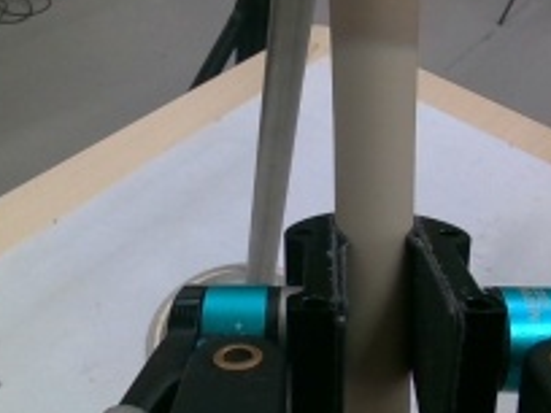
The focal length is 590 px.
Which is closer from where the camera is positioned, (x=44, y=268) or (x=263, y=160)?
(x=263, y=160)

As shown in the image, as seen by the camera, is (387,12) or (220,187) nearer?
(387,12)

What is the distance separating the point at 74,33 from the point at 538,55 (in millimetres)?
1644

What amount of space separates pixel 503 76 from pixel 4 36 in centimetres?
164.3

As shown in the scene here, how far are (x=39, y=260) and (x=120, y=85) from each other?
1413 mm

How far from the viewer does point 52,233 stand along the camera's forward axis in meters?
0.490

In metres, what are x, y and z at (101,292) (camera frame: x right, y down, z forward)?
(-0.131, 0.066, 0.450)

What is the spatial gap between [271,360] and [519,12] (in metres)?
2.693

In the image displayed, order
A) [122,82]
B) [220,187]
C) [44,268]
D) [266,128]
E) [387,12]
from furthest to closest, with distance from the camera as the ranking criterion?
[122,82] > [220,187] > [44,268] > [266,128] > [387,12]

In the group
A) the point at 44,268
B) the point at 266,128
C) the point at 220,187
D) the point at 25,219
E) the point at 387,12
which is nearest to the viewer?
the point at 387,12

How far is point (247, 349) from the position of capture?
0.233ft

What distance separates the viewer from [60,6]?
6.878 feet

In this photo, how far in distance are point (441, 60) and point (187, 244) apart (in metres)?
1.772

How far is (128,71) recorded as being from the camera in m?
1.852

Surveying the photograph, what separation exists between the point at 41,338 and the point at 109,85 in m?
1.478

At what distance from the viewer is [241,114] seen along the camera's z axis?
0.632 metres

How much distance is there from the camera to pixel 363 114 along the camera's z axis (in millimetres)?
93

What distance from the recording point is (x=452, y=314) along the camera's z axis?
0.248 ft

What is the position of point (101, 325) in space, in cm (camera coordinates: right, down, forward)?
(-12.5, 8.6, 42.9)

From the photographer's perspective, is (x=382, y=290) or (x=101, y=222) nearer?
(x=382, y=290)

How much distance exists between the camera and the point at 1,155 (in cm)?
152.5

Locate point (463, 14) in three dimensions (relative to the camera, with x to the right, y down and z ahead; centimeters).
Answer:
(75.1, -76.4, 233.0)

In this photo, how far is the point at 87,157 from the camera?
22.06 inches
